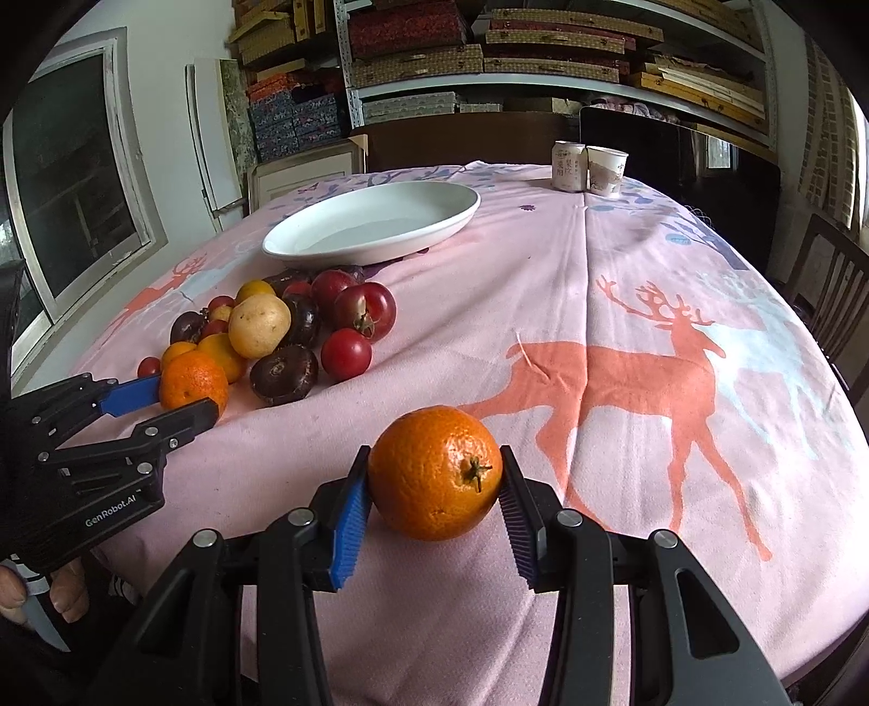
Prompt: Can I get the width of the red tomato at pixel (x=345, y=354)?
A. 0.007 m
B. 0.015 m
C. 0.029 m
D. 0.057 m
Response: C. 0.029 m

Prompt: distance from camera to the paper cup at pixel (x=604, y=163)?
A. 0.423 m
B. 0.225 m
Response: A. 0.423 m

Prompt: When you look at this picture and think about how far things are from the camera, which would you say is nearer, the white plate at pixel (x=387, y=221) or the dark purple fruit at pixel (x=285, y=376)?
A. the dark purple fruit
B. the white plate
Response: A. the dark purple fruit

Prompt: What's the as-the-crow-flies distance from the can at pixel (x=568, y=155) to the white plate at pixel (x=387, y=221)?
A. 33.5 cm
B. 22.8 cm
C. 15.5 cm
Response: A. 33.5 cm

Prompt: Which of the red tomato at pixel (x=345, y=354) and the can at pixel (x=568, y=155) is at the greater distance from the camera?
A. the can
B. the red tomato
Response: A. the can

